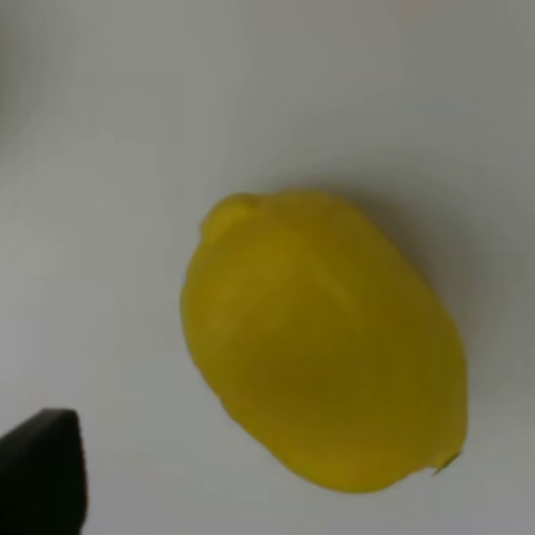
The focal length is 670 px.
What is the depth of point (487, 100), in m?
0.20
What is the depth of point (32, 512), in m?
0.10
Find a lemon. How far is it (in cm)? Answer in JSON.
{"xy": [322, 340], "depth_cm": 16.5}
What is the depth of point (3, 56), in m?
0.21
